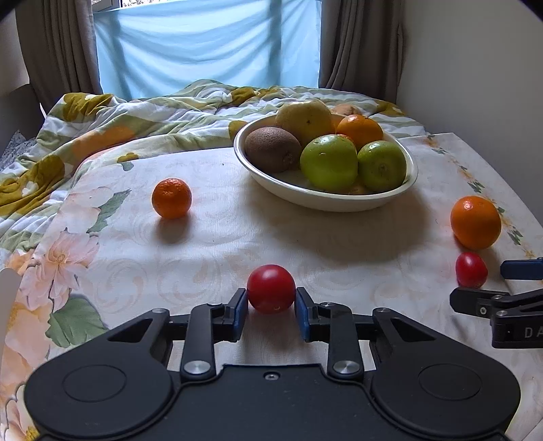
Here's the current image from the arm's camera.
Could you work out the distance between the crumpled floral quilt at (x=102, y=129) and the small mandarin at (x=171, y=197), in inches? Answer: 28.8 inches
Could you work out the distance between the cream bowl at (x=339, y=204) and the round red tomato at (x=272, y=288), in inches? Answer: 3.7 inches
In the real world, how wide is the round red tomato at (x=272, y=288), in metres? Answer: 0.028 metres
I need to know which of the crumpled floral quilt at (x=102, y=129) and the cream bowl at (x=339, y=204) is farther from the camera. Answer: the crumpled floral quilt
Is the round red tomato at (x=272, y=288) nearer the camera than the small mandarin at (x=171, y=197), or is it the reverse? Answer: the round red tomato
